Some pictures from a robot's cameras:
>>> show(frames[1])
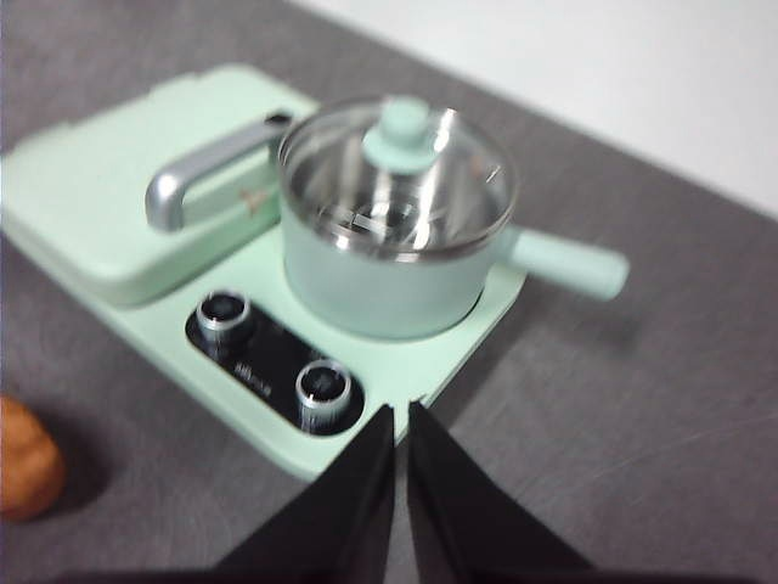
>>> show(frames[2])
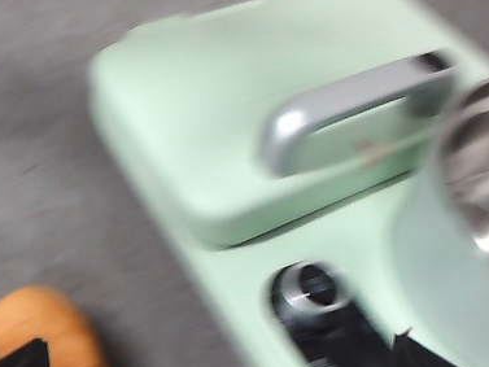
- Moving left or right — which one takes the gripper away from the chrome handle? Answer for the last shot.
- Left
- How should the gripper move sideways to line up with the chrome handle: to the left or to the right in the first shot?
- Left
